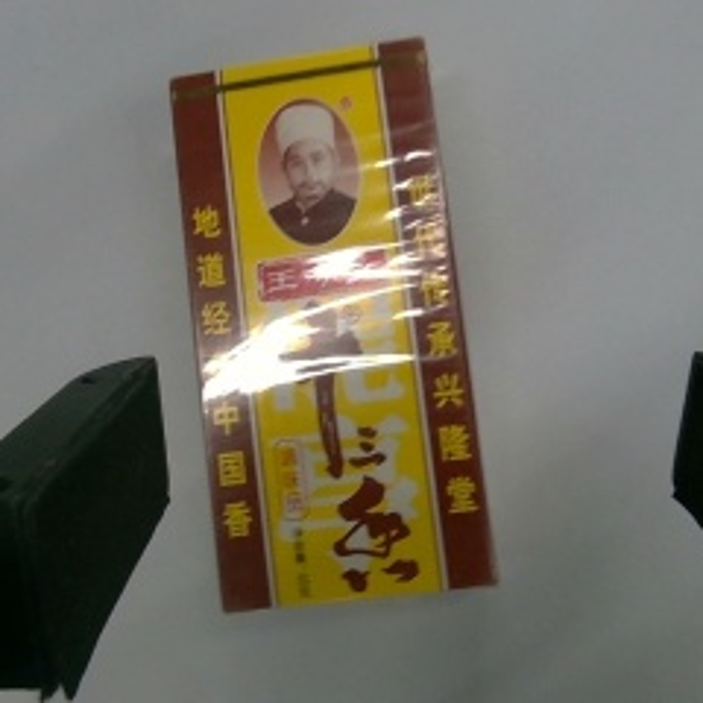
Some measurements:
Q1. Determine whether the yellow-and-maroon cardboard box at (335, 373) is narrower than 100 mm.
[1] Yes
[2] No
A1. [1] Yes

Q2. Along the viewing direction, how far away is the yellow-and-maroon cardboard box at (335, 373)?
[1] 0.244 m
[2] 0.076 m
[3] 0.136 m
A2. [3] 0.136 m

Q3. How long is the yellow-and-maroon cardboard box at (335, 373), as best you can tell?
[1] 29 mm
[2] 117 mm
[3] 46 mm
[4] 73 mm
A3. [2] 117 mm

